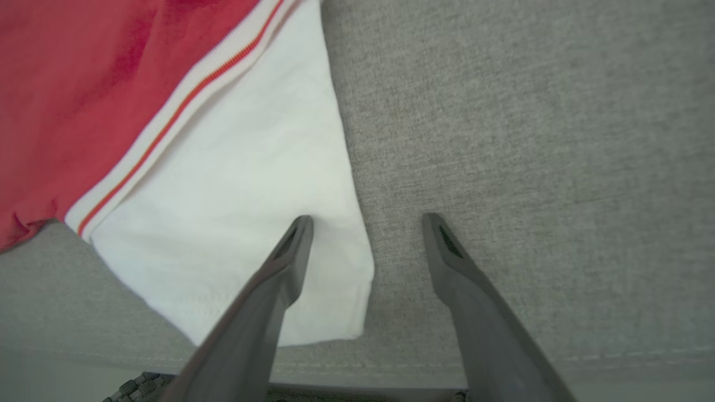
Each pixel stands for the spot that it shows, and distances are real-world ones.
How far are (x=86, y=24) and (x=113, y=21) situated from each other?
2.6cm

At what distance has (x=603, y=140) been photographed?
0.295 ft

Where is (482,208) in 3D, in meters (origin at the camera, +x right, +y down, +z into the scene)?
(0.047, 0.004, 0.104)

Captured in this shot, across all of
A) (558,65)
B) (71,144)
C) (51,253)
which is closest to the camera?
(558,65)

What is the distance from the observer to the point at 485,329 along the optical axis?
0.213 feet

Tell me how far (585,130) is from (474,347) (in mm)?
80

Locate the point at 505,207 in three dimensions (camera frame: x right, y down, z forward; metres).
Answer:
(0.054, 0.003, 0.102)

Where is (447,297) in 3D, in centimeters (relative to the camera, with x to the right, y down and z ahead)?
(2.7, 2.9, 8.2)

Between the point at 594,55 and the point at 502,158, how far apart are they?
42 millimetres

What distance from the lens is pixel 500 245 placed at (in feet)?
0.342

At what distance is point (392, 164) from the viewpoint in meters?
0.110

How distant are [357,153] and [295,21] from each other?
0.055 metres

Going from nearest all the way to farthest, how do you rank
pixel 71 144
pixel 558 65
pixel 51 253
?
pixel 558 65 < pixel 71 144 < pixel 51 253

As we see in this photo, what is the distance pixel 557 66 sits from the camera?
0.090 m

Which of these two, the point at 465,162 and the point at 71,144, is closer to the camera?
the point at 465,162

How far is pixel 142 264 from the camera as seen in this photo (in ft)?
0.486

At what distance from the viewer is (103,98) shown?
0.141m

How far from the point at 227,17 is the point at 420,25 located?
0.081m

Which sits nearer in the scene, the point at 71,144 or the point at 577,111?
the point at 577,111

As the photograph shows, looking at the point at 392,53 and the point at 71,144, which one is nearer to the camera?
the point at 392,53

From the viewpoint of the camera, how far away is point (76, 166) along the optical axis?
0.150 metres

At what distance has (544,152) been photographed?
0.095m

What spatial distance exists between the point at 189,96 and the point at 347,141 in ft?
0.238
